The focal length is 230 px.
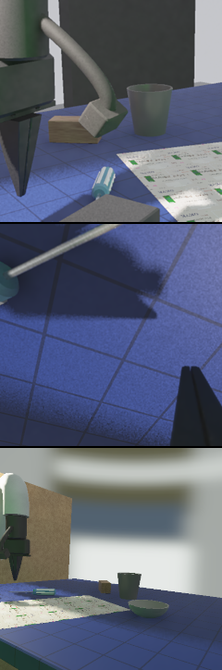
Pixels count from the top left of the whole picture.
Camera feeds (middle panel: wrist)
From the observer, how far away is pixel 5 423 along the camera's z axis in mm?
233

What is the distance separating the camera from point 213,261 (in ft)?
0.349

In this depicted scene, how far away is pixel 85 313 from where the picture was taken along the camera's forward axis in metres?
0.140

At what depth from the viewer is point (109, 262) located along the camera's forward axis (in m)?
0.117

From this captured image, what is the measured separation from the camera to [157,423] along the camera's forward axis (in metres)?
0.203

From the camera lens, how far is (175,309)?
127mm

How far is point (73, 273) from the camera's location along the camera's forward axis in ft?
0.409
